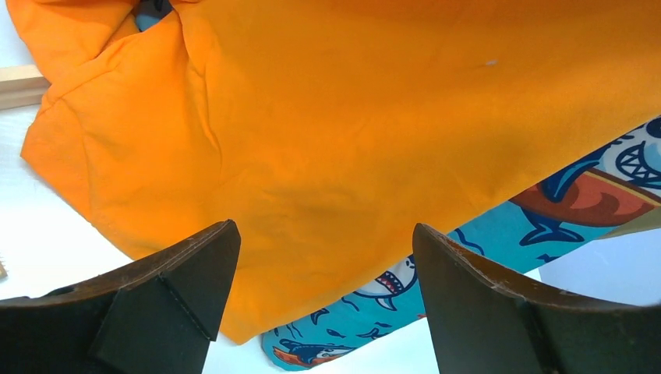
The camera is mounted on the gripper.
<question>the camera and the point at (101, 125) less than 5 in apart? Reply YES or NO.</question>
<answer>NO</answer>
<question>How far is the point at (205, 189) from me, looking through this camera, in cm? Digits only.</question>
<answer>29.4</answer>
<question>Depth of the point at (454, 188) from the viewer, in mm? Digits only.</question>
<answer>155</answer>
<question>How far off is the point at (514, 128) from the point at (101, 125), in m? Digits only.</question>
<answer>0.304</answer>
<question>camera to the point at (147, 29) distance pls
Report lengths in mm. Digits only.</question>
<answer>284</answer>
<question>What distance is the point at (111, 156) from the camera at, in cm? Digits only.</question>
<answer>28.6</answer>
